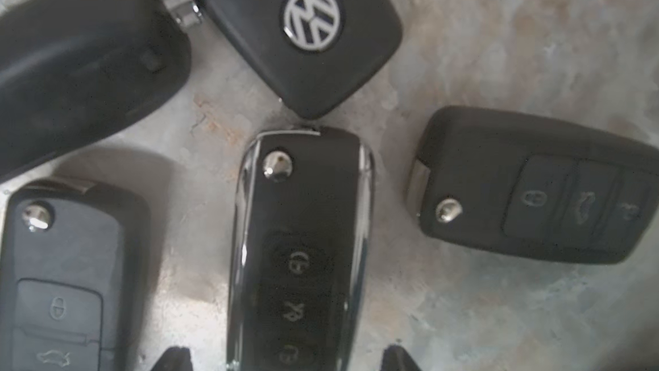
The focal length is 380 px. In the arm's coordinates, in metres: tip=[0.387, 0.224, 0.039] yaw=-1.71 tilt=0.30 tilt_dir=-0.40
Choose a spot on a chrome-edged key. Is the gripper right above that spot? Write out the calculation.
Chrome-edged key: at (298, 260)
Where the gripper would land: (283, 351)
Offset right in the picture ≈ 0.004 m
Offset up in the picture ≈ 0.024 m
Picture right, in the arm's axes = (cos(yaw), sin(yaw)) = (cos(-1.71), sin(-1.71)) = (-0.139, -0.990)
Picture up, in the arm's axes = (-sin(yaw), cos(yaw)) = (0.990, -0.139)
Move = offset right · picture right + offset up · picture up = 0.004 · (-0.139, -0.990) + 0.024 · (0.990, -0.139) = (0.023, -0.007) m
Goal = tip + move = (0.387, 0.224) + (0.023, -0.007) = (0.410, 0.217) m
Length of the move = √(0.023² + (-0.007)²) = 0.024 m
Lined up (within 0.02 m)? 0.024 ≥ 0.02, so no
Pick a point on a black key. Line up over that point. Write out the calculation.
Black key: at (63, 303)
Where the gripper would land: (283, 351)
Offset right in the picture ≈ -0.054 m
Offset up in the picture ≈ 0.014 m
Picture right, in the arm's axes = (cos(yaw), sin(yaw)) = (cos(-1.71), sin(-1.71)) = (-0.139, -0.990)
Picture up, in the arm's axes = (-sin(yaw), cos(yaw)) = (0.990, -0.139)
Move = offset right · picture right + offset up · picture up = -0.054 · (-0.139, -0.990) + 0.014 · (0.990, -0.139) = (0.021, 0.052) m
Goal = tip + move = (0.387, 0.224) + (0.021, 0.052) = (0.408, 0.276) m
Length of the move = √(0.021² + 0.052²) = 0.056 m
Lined up before the move (within 0.02 m)? 0.056 ≥ 0.02, so no
